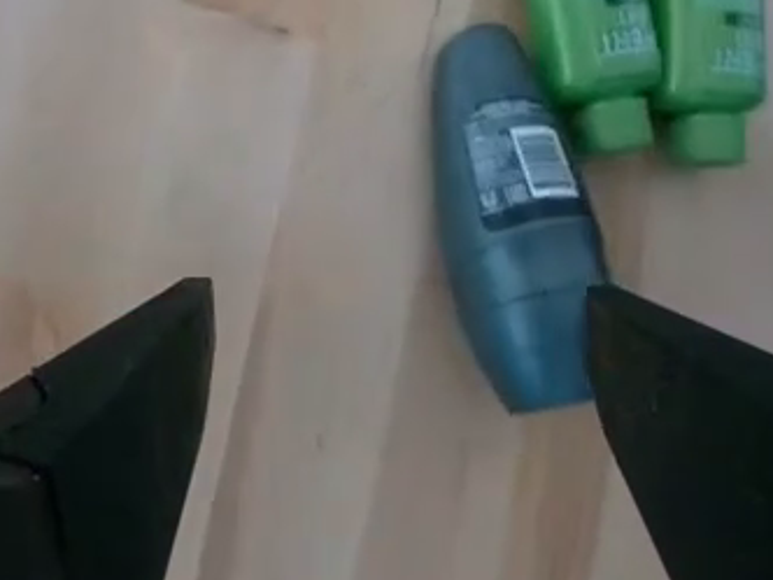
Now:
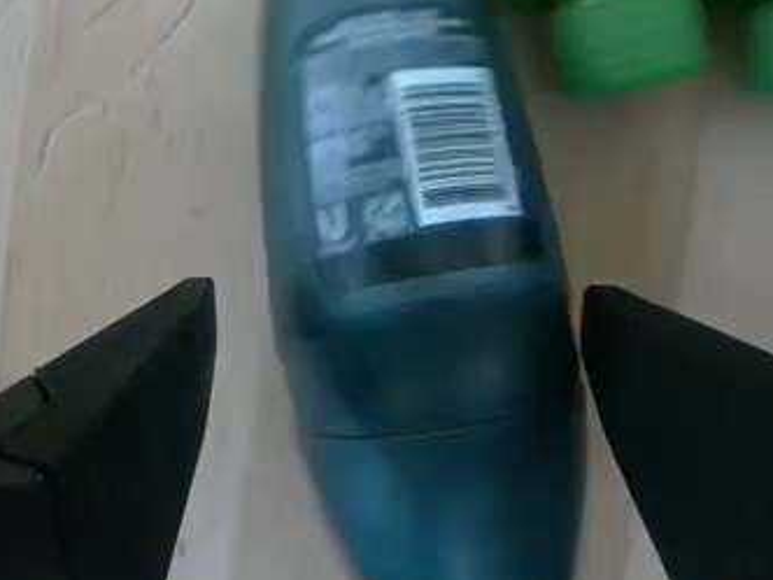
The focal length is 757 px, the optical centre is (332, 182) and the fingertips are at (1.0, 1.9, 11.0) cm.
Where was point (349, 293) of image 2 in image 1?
[500, 231]
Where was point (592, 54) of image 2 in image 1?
[598, 134]
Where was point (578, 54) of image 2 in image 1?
[591, 134]
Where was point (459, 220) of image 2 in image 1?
[552, 196]
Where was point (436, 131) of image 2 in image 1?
[535, 156]
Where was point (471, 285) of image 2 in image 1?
[559, 224]
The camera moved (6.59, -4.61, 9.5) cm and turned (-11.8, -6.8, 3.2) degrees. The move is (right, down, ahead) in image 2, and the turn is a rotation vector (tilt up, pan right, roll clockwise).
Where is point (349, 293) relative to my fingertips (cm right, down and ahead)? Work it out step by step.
Same point in image 1: (500, 231)
Lens distortion: small
With the camera's turn undone = (500, 231) rotated by (11.8, 6.8, -3.2) degrees = (598, 61)
Shift in x = 598 - 349 = 249 px
Pixels from centre = 598 - 332 = 266 px
Depth = (focal length × move right - pixels from centre × move ahead) / shift = (757 × 6.59 - 266 × 9.5) / 249 = (4988.63 - 2527) / 249 = 2461.63 / 249 = 9.9 cm
Right of the camera = (x - centre x) × depth / focal length = (349 - 332) × 9.9 / 757 = 0.2 cm
Down from the camera = (y - centre y) × depth / focal length = (293 - 182) × 9.9 / 757 = 1.5 cm
From the fingertips = (right, down, depth) - fingertips = (0.2, 1.5, 9.9) - (1.0, 1.9, 11.0) = (-0.8, -0.4, -1.1) cm
Is that point where the fingertips would close? yes
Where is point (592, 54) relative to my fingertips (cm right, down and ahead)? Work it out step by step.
Same point in image 1: (598, 134)
Lens distortion: small
With the camera's turn undone = (598, 134) rotated by (11.8, 6.8, -3.2) degrees = (709, -53)
Shift in x = 709 - 592 = 117 px
Pixels from centre = 709 - 332 = 377 px
Depth = (focal length × move right - pixels from centre × move ahead) / shift = (757 × 6.59 - 377 × 9.5) / 117 = (4988.63 - 3581.5) / 117 = 1407.13 / 117 = 12.0 cm
Right of the camera = (x - centre x) × depth / focal length = (592 - 332) × 12.0 / 757 = 4.1 cm
Down from the camera = (y - centre y) × depth / focal length = (54 - 182) × 12.0 / 757 = -2.0 cm
From the fingertips = (right, down, depth) - fingertips = (4.1, -2.0, 12.0) - (1.0, 1.9, 11.0) = (3.1, -3.9, 1.0) cm
Is that point where the fingertips would close? no
